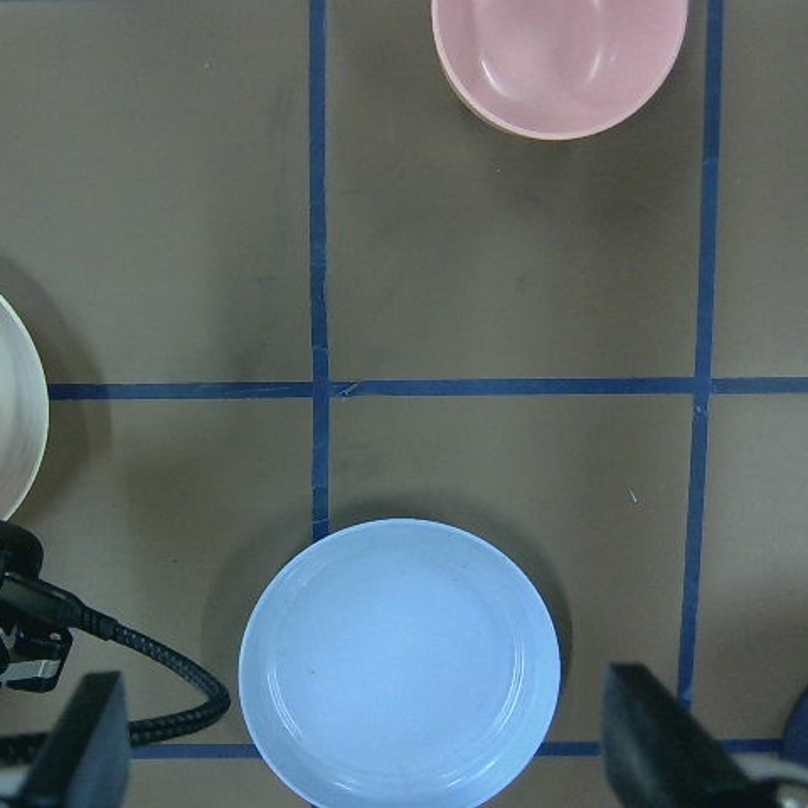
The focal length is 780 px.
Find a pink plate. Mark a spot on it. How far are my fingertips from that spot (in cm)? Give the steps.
Where the fingertips would meet: pixel (360, 691), depth ≈ 16.0 cm
Pink plate: pixel (546, 68), depth ≈ 46.5 cm
Ahead = object depth - fingertip depth = 46.5 - 16.0 = 30.5 cm
Right of the fingertips ≈ 13.2 cm
Down from the fingertips ≈ -25.8 cm
Straight-line distance = √(ahead² + right² + down²) = √(30.5² + 13.2² + (-25.8)²) = 42.1 cm
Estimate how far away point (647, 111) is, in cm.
47.3
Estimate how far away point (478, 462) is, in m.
0.498
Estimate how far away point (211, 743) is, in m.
0.520
